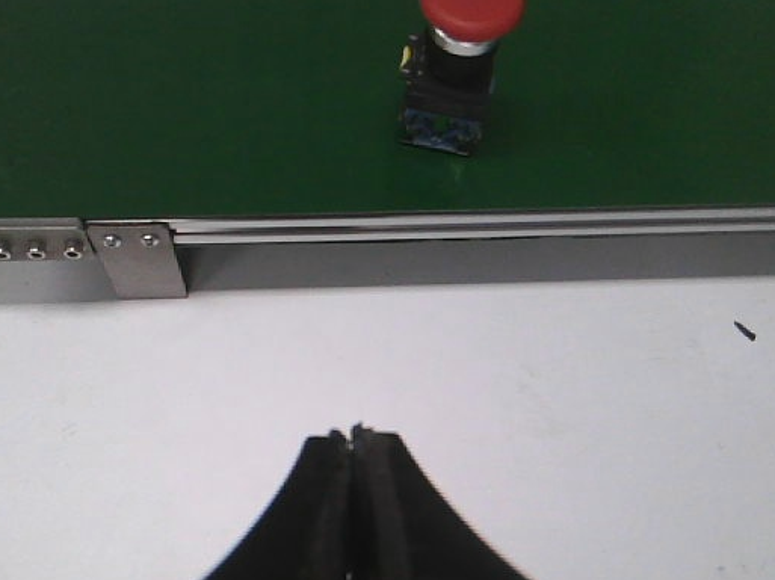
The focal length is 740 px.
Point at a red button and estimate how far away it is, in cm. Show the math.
Position in the image: (475, 14)
Edges: (423, 13), (521, 13)
Size in the image = 521 - 423 = 98 px
Physical size ≈ 3.7 cm
Depth = focal length · physical size / size in the image = 740 · 3.7 / 98 = 27.9 cm
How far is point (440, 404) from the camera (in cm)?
35.4
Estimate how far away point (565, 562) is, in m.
0.326
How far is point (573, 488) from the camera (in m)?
0.340
